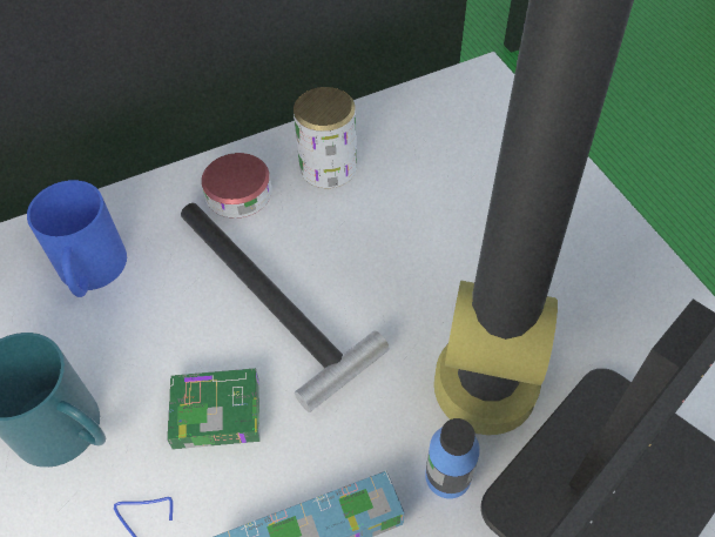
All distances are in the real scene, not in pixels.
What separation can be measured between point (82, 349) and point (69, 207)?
6.63 inches

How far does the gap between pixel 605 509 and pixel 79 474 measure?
1.694 feet

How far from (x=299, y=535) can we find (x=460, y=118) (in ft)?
1.973

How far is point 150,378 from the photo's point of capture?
2.709 feet

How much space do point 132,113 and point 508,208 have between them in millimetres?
648

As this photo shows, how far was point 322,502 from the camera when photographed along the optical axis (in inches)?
27.92

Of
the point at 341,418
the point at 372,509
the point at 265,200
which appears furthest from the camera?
the point at 265,200

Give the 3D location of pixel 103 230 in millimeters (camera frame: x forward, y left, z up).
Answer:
(844, 281, 42)

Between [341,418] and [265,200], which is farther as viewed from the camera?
[265,200]

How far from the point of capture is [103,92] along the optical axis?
0.997m

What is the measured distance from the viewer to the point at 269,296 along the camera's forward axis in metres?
0.855

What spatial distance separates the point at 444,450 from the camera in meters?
0.681

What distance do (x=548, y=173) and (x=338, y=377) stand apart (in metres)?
0.347

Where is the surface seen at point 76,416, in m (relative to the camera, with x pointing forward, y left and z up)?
(0.699, 0.257, -0.136)

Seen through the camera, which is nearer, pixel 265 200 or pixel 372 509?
pixel 372 509

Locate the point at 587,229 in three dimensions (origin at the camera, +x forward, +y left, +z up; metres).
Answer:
(0.933, -0.280, 0.047)

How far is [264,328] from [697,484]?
18.50 inches

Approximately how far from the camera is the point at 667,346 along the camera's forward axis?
52.3 cm

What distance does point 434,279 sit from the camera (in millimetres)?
895

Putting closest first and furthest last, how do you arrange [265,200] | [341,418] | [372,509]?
[372,509] → [341,418] → [265,200]

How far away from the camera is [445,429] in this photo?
2.219ft

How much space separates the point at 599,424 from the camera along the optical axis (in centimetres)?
77.8
